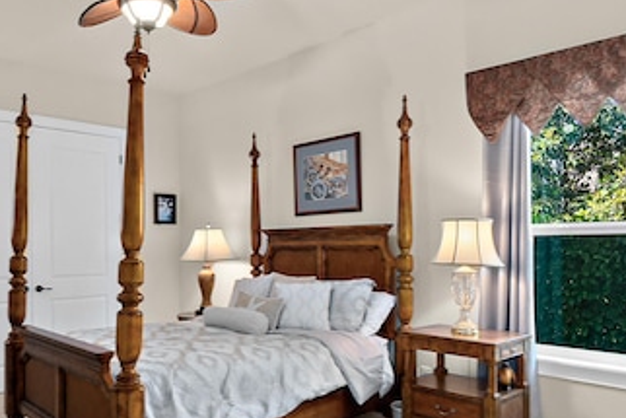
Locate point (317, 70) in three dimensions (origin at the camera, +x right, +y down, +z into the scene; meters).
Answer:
(0.02, -1.11, 4.75)

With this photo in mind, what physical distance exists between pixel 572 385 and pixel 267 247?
2.64 metres

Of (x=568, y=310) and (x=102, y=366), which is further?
(x=568, y=310)

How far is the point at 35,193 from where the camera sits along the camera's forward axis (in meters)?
4.93

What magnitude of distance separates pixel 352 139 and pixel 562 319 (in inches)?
76.6

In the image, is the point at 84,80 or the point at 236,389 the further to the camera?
the point at 84,80

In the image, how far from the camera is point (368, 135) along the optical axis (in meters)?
4.36

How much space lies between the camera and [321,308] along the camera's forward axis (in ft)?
12.3

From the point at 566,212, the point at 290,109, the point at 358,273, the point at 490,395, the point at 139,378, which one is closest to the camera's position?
the point at 139,378

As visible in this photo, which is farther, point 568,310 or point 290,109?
point 290,109

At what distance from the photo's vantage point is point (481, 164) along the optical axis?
12.0ft

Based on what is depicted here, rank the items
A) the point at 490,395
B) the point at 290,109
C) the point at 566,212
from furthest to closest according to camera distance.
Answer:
1. the point at 290,109
2. the point at 566,212
3. the point at 490,395

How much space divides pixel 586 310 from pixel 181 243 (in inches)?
158

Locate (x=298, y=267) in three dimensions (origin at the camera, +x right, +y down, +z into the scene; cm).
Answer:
(-13, 49, 466)

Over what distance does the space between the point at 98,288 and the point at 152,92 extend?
2102 millimetres

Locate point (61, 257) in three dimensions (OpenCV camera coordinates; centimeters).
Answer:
(-234, 46, 508)

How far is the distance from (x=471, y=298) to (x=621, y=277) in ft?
2.64

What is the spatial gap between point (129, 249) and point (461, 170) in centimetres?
224

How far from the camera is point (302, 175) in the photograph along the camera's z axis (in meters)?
4.81

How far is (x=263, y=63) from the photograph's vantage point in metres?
5.15

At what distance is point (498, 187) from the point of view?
11.6 feet

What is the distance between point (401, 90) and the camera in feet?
13.6

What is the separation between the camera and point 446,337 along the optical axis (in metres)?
3.19
